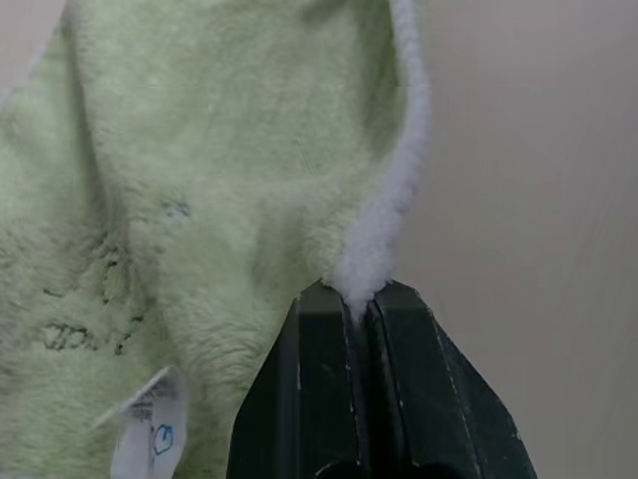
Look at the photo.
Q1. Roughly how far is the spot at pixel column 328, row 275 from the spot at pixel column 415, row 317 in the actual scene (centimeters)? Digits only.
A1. 1.8

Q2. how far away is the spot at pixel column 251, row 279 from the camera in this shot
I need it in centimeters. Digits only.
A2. 11.5

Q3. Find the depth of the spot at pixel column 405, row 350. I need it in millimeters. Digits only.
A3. 70

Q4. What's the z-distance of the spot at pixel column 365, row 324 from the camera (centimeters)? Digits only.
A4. 7.9

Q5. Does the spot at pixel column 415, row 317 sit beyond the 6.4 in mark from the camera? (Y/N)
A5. N.

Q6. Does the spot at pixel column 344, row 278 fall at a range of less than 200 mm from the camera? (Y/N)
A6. Y.

